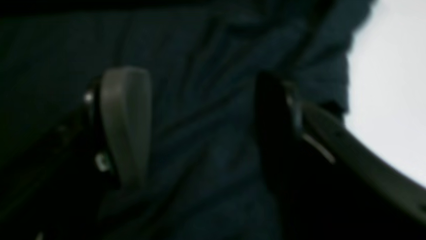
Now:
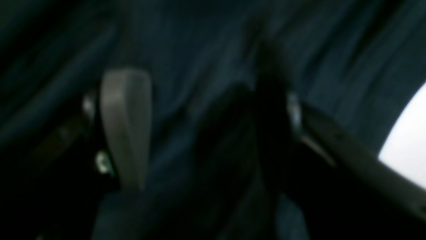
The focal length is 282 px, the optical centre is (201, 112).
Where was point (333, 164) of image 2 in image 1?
on the gripper
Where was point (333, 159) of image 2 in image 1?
on the gripper
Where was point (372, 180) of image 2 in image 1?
on the gripper
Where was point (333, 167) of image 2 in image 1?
on the gripper
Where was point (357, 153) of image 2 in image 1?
on the gripper
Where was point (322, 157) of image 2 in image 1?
on the gripper
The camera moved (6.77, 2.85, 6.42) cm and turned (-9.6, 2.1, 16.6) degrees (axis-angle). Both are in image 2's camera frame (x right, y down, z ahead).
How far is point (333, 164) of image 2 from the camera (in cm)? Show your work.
Same point in image 1: it moves with the camera, so can't triangulate
Depth by eye ≈ 6.7 cm
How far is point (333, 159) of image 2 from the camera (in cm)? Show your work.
Same point in image 1: it moves with the camera, so can't triangulate
Depth by eye ≈ 6.7 cm
